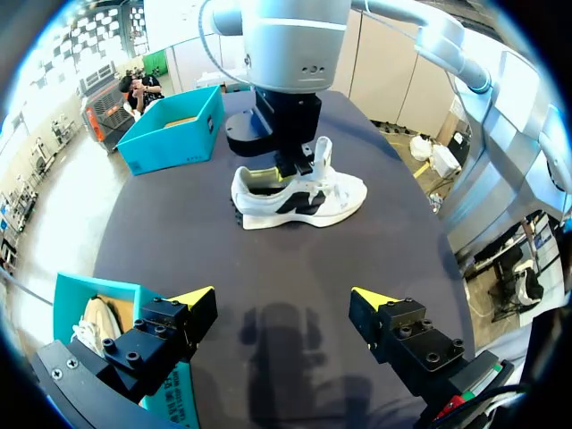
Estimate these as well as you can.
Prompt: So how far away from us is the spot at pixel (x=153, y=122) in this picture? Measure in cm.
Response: The distance between the camera and the spot at pixel (x=153, y=122) comes out to 57.2 cm.

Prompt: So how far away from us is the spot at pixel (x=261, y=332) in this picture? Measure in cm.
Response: The distance between the camera and the spot at pixel (x=261, y=332) comes out to 27.5 cm.

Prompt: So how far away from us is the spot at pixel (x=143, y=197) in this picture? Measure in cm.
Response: The distance between the camera and the spot at pixel (x=143, y=197) comes out to 44.0 cm.

